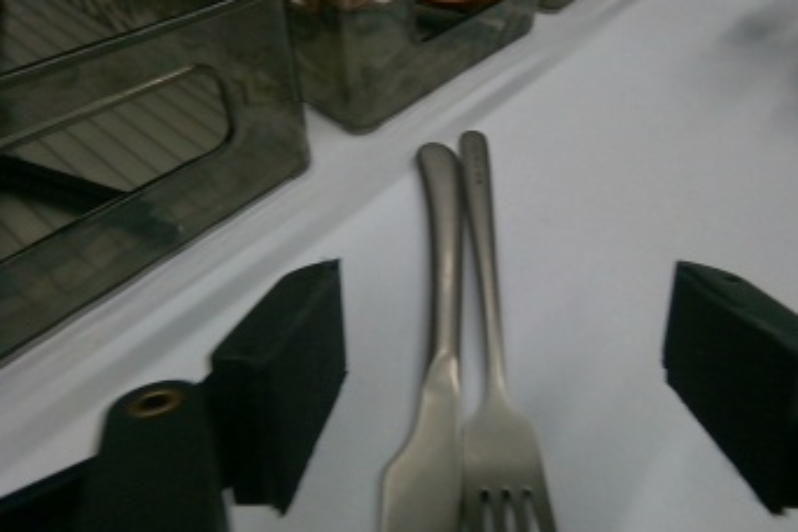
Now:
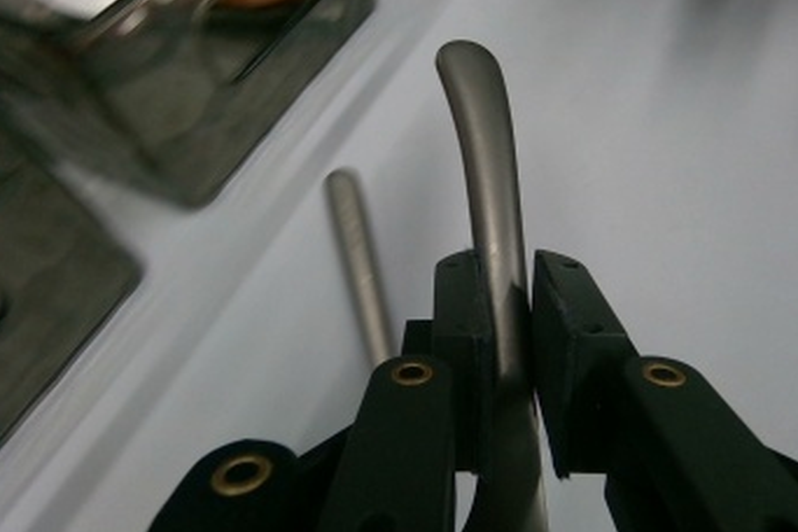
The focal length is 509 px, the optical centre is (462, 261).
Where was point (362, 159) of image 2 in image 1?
[493, 131]
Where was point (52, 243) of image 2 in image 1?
[272, 108]
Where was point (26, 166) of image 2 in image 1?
[283, 43]
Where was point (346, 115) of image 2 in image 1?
[489, 99]
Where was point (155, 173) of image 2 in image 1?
[342, 94]
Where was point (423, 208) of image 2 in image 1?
[538, 176]
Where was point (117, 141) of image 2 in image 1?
[328, 60]
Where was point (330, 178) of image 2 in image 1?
[467, 134]
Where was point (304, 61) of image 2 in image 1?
[468, 51]
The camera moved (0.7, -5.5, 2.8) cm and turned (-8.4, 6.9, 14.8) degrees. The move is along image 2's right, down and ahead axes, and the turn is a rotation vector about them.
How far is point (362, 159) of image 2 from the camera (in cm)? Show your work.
Match in image 1: (493, 131)
Lens distortion: small
Without the rotation = (493, 131) rotated by (8.4, -6.9, -14.8) degrees = (386, 52)
Disparity in y = 52 − 159 = -107 px
Pixels from centre = 52 − 261 = -209 px
Depth = (focal length × move down − pixels from centre × move ahead) / disparity = (509 × (-5.5) − (-209) × 2.8) / (-107) = (-2799.5 − (-585.2)) / (-107) = -2214.3 / (-107) = 20.7 cm
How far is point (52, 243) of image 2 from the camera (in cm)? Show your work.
Match in image 1: (272, 108)
Lens distortion: small
Without the rotation = (272, 108) rotated by (8.4, -6.9, -14.8) degrees = (139, 81)
Disparity in y = 81 − 243 = -162 px
Pixels from centre = 81 − 261 = -180 px
Depth = (focal length × move down − pixels from centre × move ahead) / disparity = (509 × (-5.5) − (-180) × 2.8) / (-162) = (-2799.5 − (-504)) / (-162) = -2295.5 / (-162) = 14.2 cm
